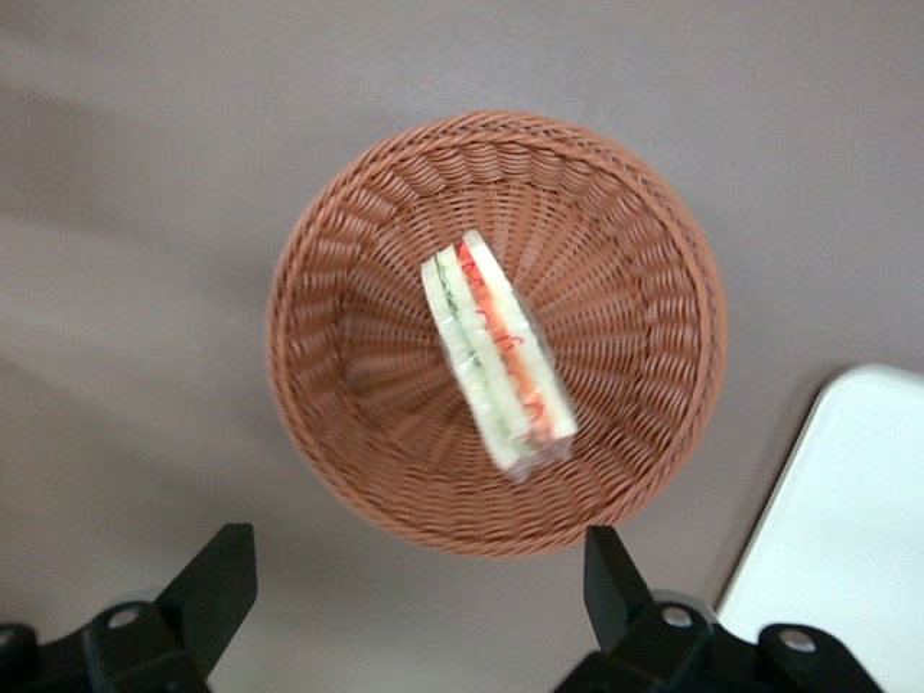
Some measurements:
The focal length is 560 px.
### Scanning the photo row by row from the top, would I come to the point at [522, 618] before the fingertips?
No.

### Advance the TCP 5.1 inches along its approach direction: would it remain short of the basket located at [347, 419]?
Yes.

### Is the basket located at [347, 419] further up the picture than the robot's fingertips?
Yes.

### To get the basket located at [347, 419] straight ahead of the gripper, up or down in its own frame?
You'd move down.

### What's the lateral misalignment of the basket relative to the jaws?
For the basket: 2.9 inches to the left.

